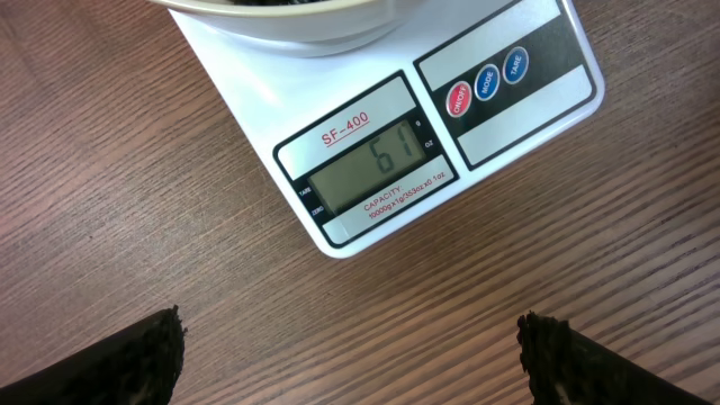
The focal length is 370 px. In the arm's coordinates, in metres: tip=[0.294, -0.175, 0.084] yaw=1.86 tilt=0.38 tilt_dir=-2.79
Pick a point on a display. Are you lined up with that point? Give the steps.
Display: pixel (390, 152)
Going straight down, the gripper lands at: (364, 255)
Offset right in the picture ≈ 0.012 m
Offset up in the picture ≈ 0.052 m
Picture right, in the arm's axes = (cos(yaw), sin(yaw)) = (cos(1.86), sin(1.86)) = (-0.285, 0.958)
Picture up, in the arm's axes = (-sin(yaw), cos(yaw)) = (-0.958, -0.285)
Move = offset right · picture right + offset up · picture up = 0.012 · (-0.285, 0.958) + 0.052 · (-0.958, -0.285) = (-0.053, -0.003) m
Target = tip + move = (0.294, -0.175) + (-0.053, -0.003) = (0.241, -0.178) m
Distance to move = √((-0.053)² + (-0.003)²) = 0.053 m
Lined up (within 0.02 m)? 0.053 ≥ 0.02, so no
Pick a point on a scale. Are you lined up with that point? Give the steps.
Scale: pixel (384, 123)
Going straight down, the gripper lands at: (364, 255)
Offset right in the picture ≈ 0.009 m
Offset up in the picture ≈ 0.064 m
Picture right, in the arm's axes = (cos(yaw), sin(yaw)) = (cos(1.86), sin(1.86)) = (-0.285, 0.958)
Picture up, in the arm's axes = (-sin(yaw), cos(yaw)) = (-0.958, -0.285)
Move = offset right · picture right + offset up · picture up = 0.009 · (-0.285, 0.958) + 0.064 · (-0.958, -0.285) = (-0.064, -0.010) m
Target = tip + move = (0.294, -0.175) + (-0.064, -0.010) = (0.230, -0.185) m
Distance to move = √((-0.064)² + (-0.010)²) = 0.065 m
Lined up (within 0.02 m)? 0.065 ≥ 0.02, so no
